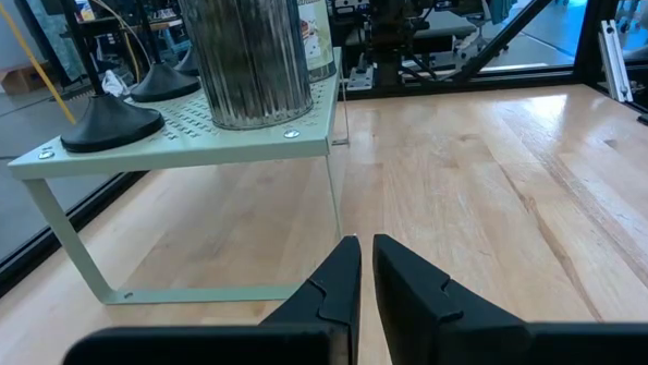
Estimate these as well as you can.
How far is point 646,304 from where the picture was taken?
234 mm
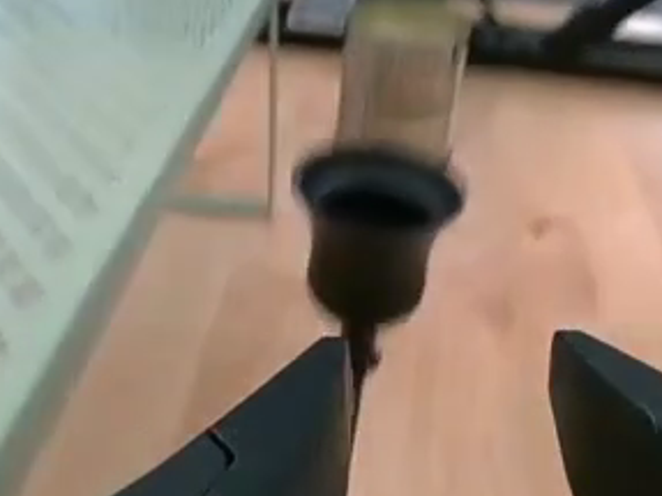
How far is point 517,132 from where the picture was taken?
521 mm
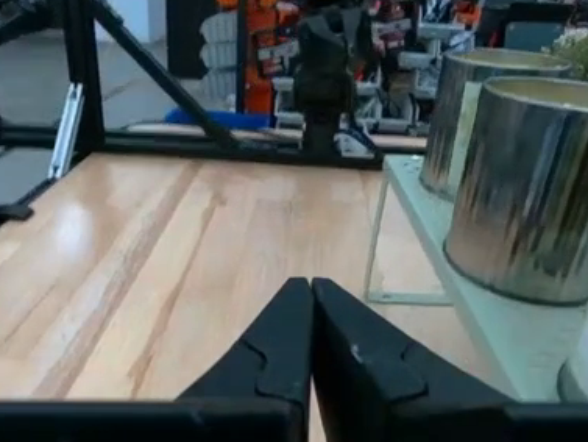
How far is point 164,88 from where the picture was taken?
755 mm
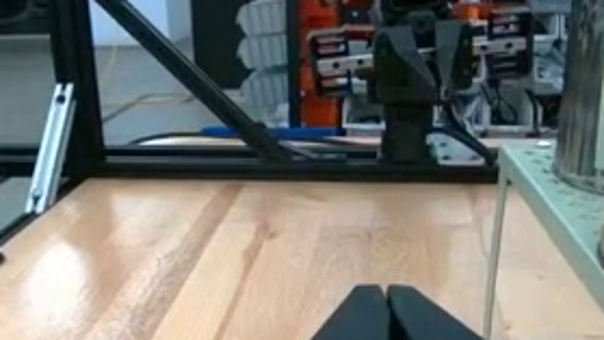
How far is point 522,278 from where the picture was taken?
550 mm
